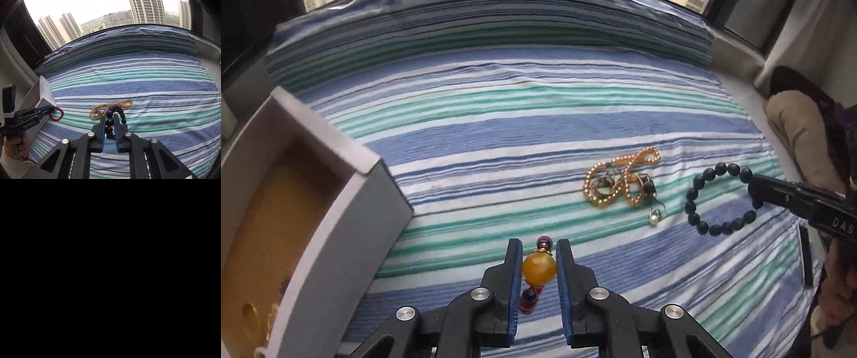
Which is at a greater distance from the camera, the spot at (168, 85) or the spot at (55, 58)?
The spot at (55, 58)
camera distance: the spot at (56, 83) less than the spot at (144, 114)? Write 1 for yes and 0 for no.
0
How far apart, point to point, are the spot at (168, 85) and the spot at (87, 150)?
Around 30.9cm
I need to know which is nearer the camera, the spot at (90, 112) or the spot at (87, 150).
The spot at (87, 150)
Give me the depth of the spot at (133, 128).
Around 21.5cm
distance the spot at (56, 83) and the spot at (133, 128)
Around 51.5cm
